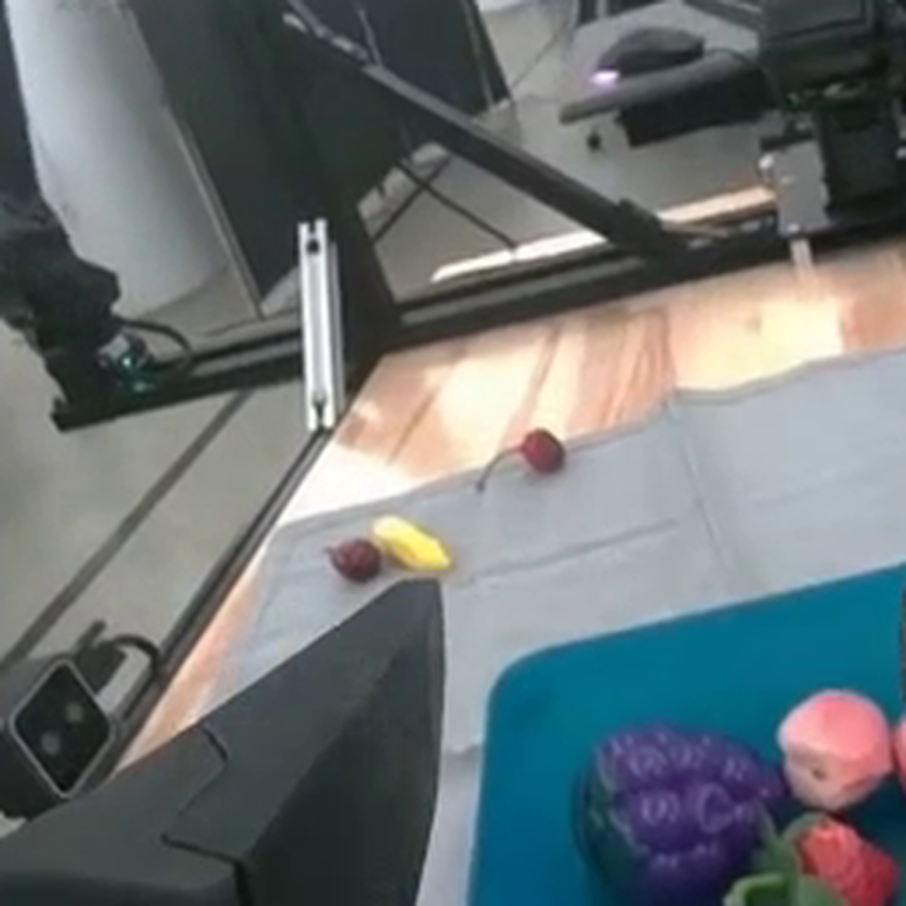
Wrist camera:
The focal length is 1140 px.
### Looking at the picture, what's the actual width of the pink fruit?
Around 3.1 cm across.

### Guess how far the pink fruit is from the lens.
That's 30.7 cm.

